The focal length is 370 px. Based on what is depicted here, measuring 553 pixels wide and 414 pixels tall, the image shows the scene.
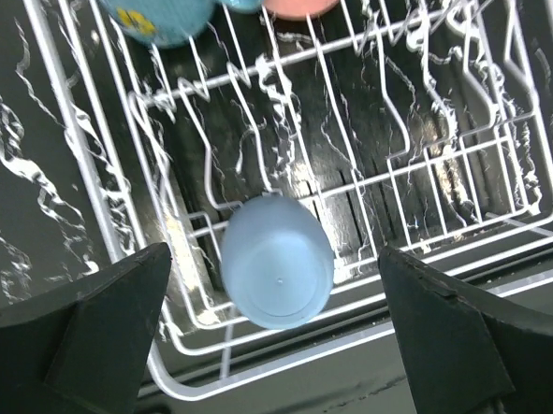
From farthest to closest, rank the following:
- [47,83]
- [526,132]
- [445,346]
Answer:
[526,132] > [47,83] > [445,346]

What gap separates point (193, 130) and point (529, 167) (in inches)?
11.57

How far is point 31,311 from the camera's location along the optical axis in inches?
3.07

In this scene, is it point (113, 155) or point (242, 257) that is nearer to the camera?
point (242, 257)

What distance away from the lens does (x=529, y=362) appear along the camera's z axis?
62 millimetres

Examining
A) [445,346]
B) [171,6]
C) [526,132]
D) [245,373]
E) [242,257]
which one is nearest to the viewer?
[445,346]

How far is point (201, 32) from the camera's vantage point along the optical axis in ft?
0.976

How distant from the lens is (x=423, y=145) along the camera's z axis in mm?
311

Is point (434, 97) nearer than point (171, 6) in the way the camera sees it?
No

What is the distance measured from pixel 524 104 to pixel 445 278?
287 mm

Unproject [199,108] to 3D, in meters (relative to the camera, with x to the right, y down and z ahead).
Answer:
(-0.063, -0.081, 0.301)

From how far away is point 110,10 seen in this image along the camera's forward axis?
0.778 ft

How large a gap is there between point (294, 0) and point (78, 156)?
208 mm

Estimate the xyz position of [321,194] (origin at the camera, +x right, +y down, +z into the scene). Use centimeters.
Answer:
(3.5, -1.0, 28.7)

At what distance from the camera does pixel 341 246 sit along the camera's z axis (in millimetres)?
311

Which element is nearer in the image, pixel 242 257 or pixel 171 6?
pixel 242 257

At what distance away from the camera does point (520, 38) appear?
31.1 cm

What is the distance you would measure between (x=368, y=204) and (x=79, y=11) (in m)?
0.284

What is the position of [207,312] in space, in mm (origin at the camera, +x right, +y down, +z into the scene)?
(-58, 89, 308)

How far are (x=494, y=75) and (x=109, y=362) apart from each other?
0.353 metres

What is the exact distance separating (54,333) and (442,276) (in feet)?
0.332

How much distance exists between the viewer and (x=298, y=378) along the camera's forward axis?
314 mm

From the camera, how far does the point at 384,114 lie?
0.308 meters
